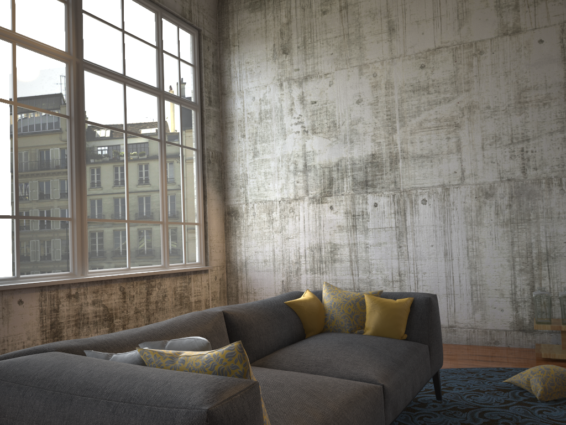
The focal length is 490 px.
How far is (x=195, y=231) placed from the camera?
22.2ft

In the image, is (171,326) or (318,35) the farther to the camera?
(318,35)

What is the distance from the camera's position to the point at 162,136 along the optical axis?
6.21 metres

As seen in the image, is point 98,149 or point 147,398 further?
point 98,149

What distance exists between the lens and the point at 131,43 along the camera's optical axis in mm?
5836

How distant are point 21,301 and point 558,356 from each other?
5030 mm

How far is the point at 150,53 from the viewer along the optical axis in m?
6.12

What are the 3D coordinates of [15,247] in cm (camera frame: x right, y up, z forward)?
(-241, -17, 441)

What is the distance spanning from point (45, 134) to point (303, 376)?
3711mm

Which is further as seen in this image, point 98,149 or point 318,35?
point 318,35

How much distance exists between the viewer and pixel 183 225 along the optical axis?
21.4 ft

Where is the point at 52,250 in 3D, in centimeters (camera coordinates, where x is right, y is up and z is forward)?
(-223, -22, 474)

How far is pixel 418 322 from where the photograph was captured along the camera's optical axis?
349cm

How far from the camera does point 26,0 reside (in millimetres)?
4623

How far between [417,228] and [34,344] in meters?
4.31

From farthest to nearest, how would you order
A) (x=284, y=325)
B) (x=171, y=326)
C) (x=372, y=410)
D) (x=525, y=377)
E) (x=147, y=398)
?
(x=525, y=377) → (x=284, y=325) → (x=171, y=326) → (x=372, y=410) → (x=147, y=398)

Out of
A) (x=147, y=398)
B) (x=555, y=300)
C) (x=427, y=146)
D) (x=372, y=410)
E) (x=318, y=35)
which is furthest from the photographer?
(x=318, y=35)

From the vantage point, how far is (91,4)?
532 centimetres

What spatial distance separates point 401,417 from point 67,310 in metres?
3.27

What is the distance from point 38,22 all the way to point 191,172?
8.51 ft

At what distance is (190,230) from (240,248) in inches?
32.5

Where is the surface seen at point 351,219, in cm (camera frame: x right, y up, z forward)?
(89, 12, 635)

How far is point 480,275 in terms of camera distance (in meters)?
5.63
